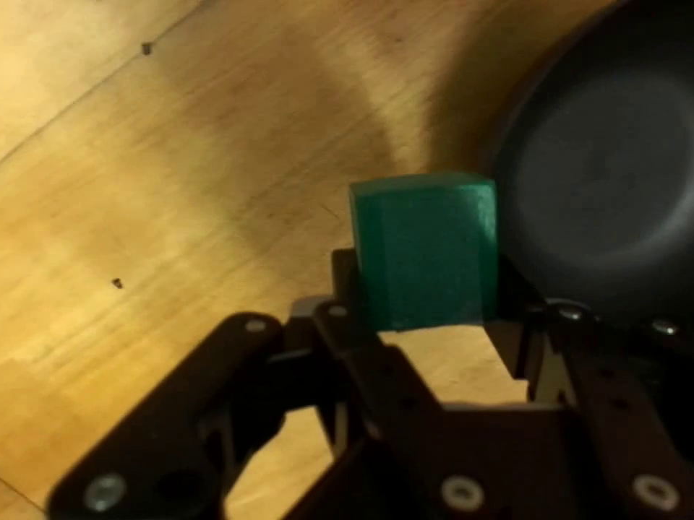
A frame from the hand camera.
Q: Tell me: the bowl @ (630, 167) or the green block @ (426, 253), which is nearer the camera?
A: green block
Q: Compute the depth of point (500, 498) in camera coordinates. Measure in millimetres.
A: 74
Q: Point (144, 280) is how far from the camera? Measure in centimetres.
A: 26.0
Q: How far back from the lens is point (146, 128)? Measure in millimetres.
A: 236
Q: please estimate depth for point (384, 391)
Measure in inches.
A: 3.5
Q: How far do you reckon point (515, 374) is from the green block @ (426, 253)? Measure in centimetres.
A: 4.0
